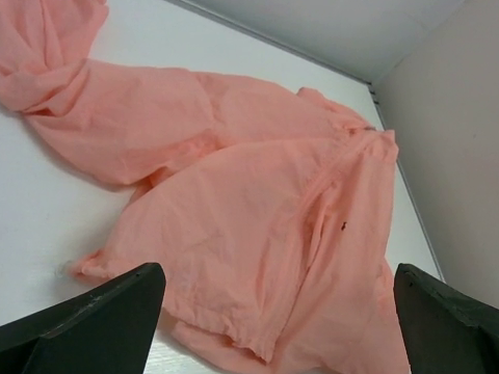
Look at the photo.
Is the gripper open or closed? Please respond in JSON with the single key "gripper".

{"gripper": "open"}

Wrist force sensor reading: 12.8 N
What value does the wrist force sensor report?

The wrist force sensor reports 12.8 N.

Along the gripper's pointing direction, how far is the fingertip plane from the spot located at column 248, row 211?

To be level with the spot located at column 248, row 211, the gripper must still advance 24.1cm.

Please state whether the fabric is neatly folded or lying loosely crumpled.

The fabric is lying loosely crumpled.

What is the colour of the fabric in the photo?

The fabric is salmon pink.

